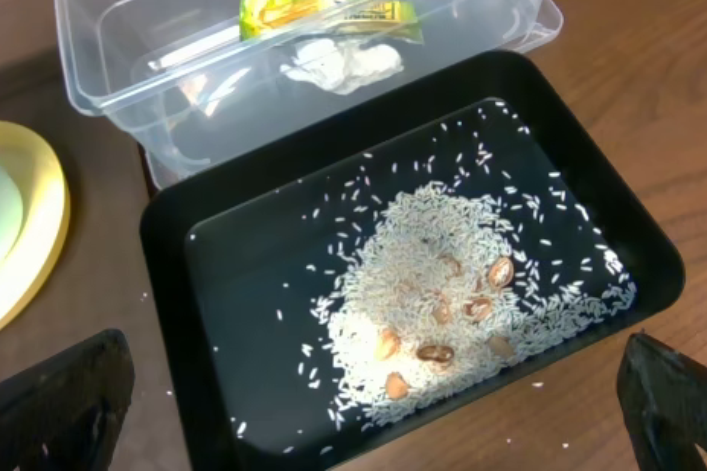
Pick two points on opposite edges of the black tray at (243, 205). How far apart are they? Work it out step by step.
True size: about 27.2 cm
Edges: (170, 361), (613, 169)
Size in pixels = sqrt((613 - 170)^2 + (361 - 169)^2) = 483 px
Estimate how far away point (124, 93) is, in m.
0.265
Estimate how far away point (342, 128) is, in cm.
32.7
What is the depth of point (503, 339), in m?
0.279
